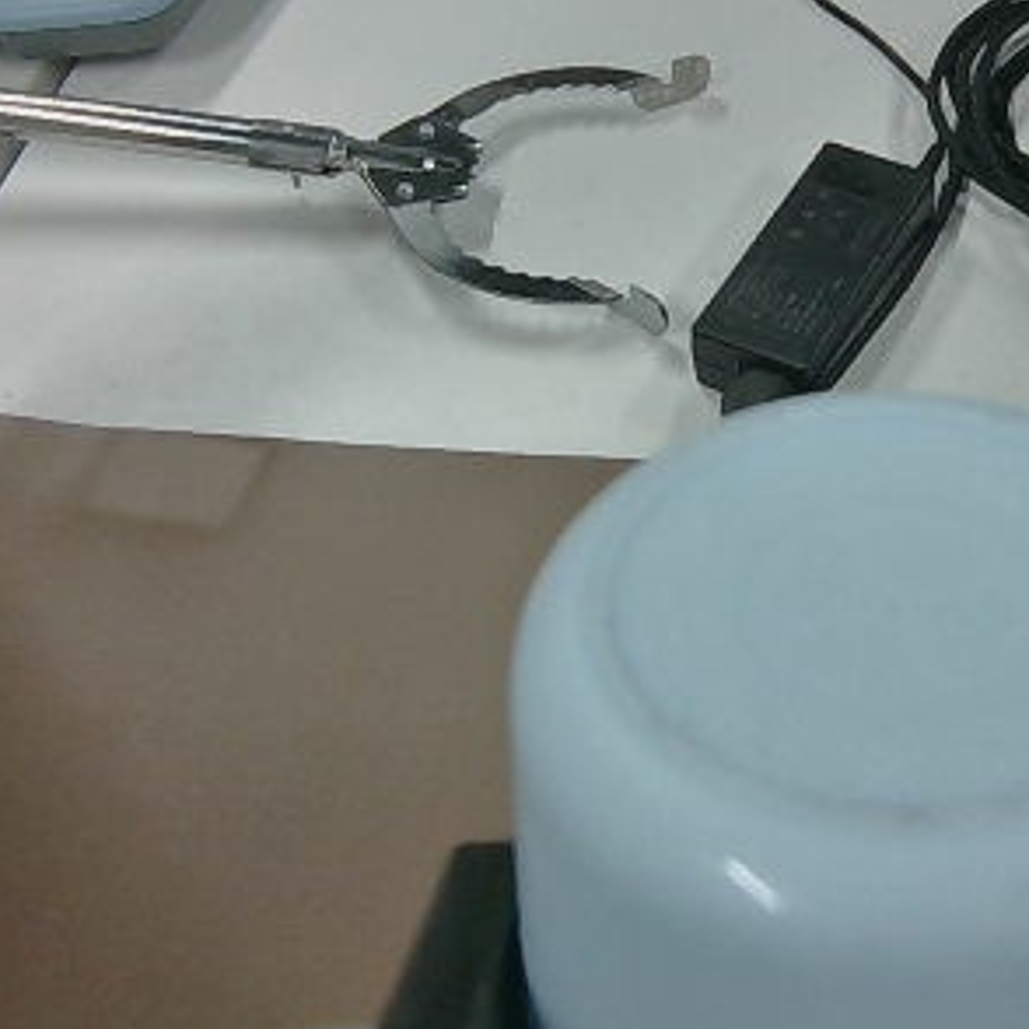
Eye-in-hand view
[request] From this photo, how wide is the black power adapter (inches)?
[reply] ~2.1 inches
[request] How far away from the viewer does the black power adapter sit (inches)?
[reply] ~22.4 inches
